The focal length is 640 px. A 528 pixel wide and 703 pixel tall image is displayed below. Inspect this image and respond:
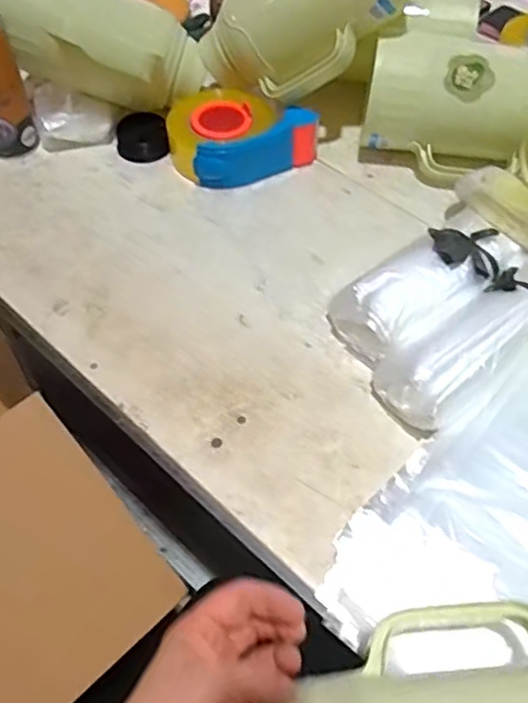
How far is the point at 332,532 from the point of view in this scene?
0.523 meters

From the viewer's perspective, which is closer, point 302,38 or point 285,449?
point 285,449

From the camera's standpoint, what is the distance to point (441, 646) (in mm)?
458

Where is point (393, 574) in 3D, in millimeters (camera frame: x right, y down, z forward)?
(97, 169, 488)

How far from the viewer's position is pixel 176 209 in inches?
28.91

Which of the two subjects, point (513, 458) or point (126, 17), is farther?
point (126, 17)

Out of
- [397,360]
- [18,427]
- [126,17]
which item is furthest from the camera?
[126,17]

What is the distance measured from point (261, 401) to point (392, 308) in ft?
0.486

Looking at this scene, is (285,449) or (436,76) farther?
(436,76)

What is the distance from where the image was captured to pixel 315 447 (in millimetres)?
569

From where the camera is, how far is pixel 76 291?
0.663 m

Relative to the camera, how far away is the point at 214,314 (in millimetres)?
649

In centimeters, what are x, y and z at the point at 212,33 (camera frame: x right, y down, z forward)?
(-6.4, -39.3, 77.9)

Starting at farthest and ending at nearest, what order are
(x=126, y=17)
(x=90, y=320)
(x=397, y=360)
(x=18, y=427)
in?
(x=126, y=17)
(x=90, y=320)
(x=397, y=360)
(x=18, y=427)

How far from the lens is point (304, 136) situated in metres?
0.762

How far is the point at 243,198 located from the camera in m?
0.754

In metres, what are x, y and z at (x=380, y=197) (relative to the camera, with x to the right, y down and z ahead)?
(0.142, -0.188, 0.775)

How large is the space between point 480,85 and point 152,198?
395mm

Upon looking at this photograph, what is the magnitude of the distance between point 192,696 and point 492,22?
104.3 centimetres

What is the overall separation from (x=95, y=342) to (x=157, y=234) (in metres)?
0.156

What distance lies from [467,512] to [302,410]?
0.166 metres

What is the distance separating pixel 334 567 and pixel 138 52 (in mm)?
599

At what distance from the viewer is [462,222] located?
2.244ft
